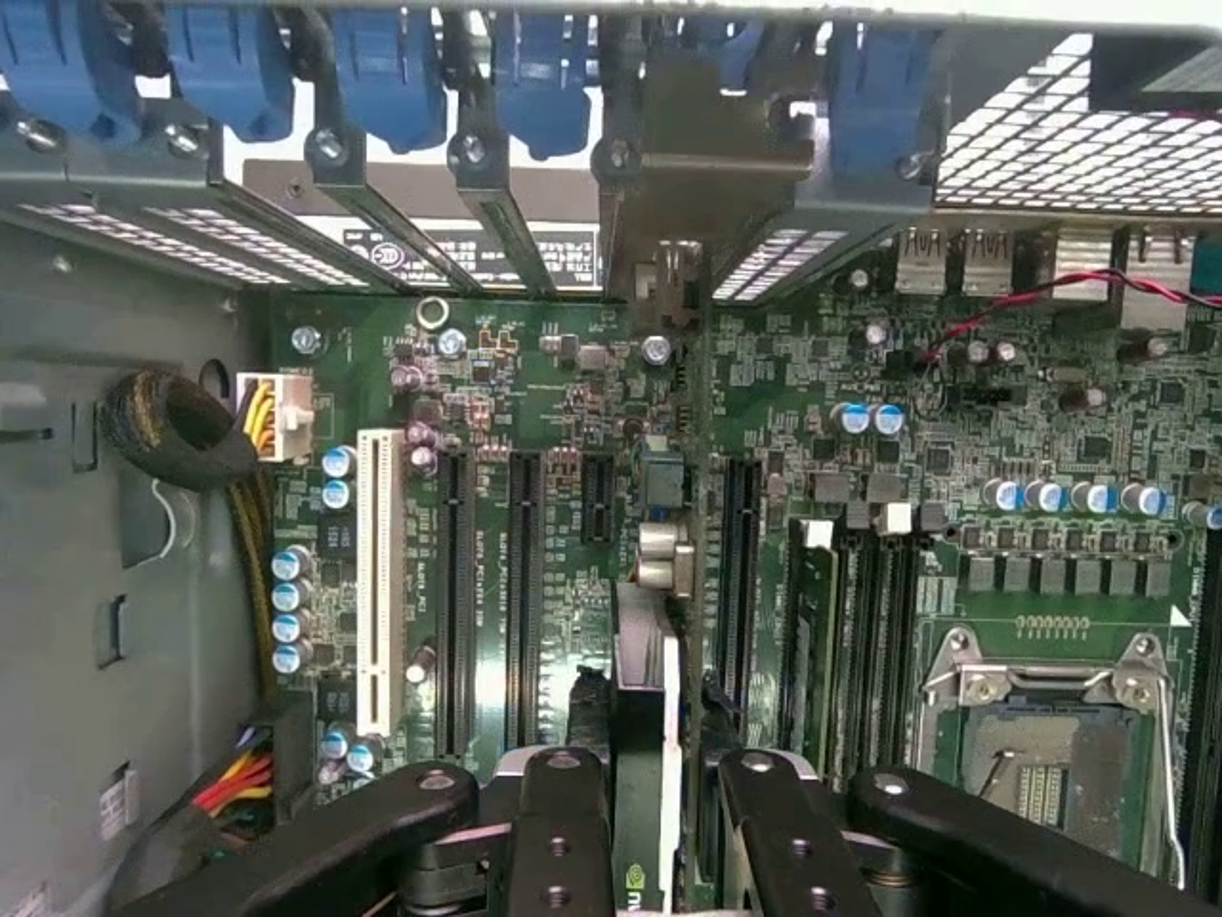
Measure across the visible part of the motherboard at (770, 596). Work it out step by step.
True size ≈ 27.1 cm
Endpoints: (273, 602), (1203, 592)
Size in the image = √((1203 − 273)² + (602 − 592)²) = 930 px
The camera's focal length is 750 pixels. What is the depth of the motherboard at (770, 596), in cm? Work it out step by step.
Distance = focal length × true size / size in the image = 750 × 27.1 / 930 = 21.9 cm
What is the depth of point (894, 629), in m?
0.217
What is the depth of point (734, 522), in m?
0.215
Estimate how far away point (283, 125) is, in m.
0.100
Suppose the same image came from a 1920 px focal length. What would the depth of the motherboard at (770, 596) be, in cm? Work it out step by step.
Distance = focal length × true size / size in the image = 1920 × 27.1 / 930 = 55.9 cm
